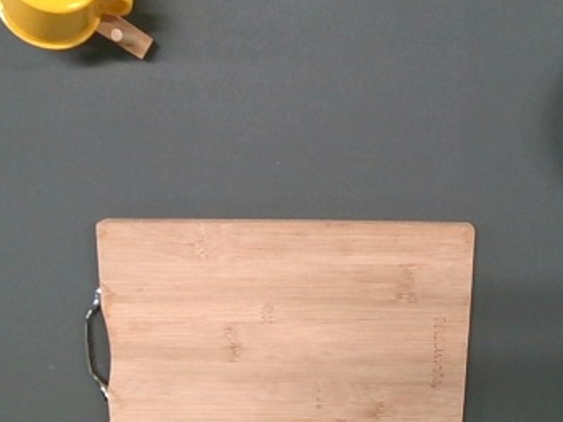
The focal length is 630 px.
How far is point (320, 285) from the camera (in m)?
0.558
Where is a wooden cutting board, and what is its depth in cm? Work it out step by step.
Location: (279, 345)
Endpoints: (111, 343), (467, 346)
Size in the image = sqrt((467 - 111)^2 + (346 - 343)^2) = 356 px
Real size: about 32.6 cm
Distance from the camera = focal length * real size / size in the image = 630 * 32.6 / 356 = 57.7 cm
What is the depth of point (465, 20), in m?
0.524
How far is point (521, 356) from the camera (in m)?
0.585
